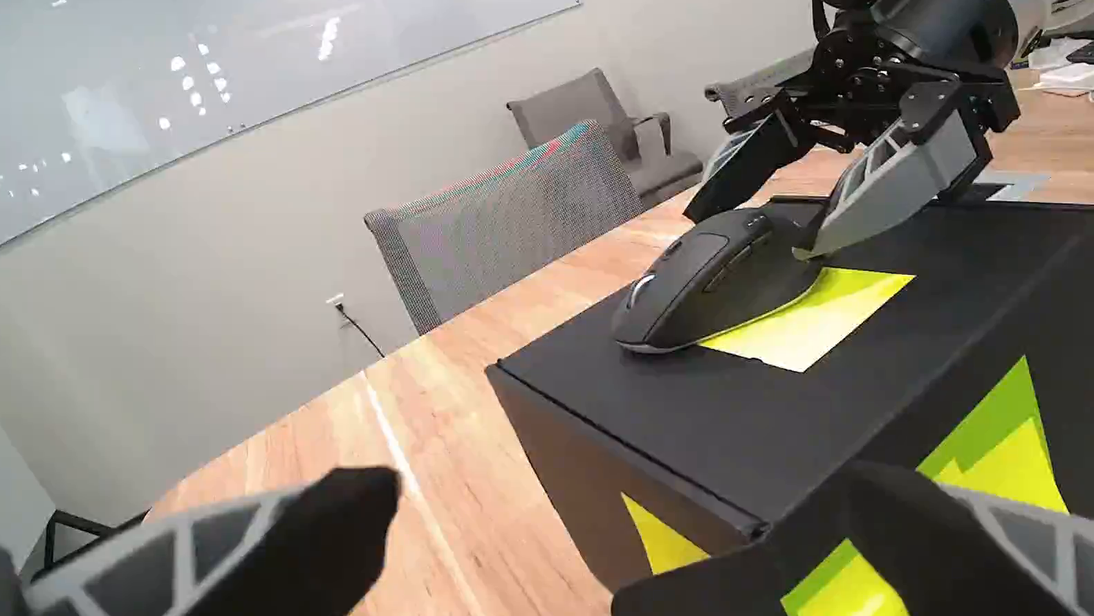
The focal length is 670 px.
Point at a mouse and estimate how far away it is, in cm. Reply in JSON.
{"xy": [731, 270], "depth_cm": 29.2}
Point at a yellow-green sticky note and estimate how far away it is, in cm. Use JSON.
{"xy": [842, 299], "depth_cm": 28.4}
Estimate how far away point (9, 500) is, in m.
1.78
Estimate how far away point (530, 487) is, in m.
0.52
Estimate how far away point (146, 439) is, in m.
2.29
